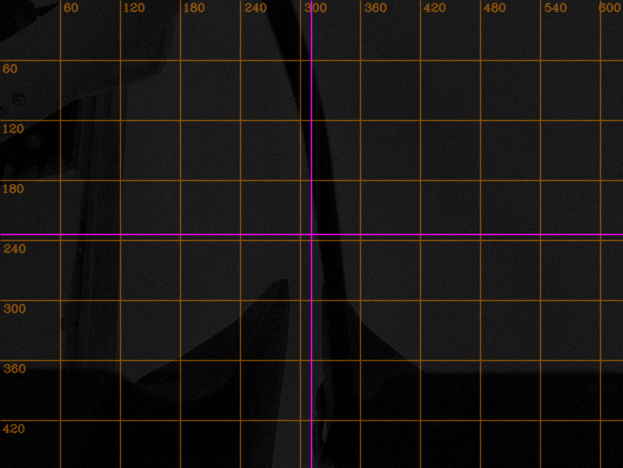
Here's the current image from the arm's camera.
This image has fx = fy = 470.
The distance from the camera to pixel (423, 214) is 37.2 cm.
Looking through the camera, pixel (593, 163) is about 36.1 cm away.
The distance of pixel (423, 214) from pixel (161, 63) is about 23.5 cm.
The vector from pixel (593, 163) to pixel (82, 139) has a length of 49.1 cm.
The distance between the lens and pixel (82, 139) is 50.1 cm.
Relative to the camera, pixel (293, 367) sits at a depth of 33.5 cm.
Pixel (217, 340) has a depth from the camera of 9.7 cm.
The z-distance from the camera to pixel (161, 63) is 20.6 cm.
